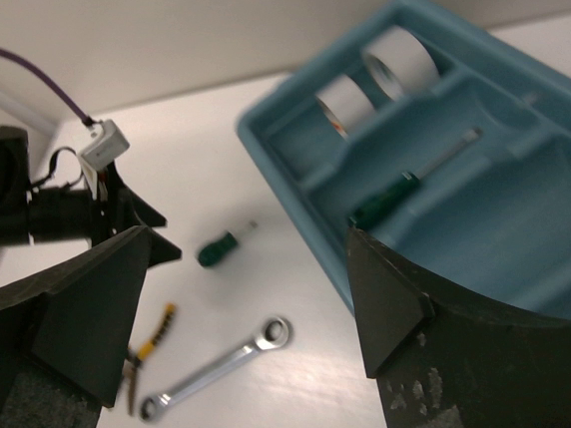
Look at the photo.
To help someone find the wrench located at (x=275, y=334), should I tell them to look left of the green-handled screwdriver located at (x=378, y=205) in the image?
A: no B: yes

B

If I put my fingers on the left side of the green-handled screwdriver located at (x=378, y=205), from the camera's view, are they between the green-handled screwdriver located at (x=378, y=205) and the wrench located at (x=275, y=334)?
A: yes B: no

A

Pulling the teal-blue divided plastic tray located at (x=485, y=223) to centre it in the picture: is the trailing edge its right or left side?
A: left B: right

B

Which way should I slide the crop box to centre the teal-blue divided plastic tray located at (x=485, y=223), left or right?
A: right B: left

A

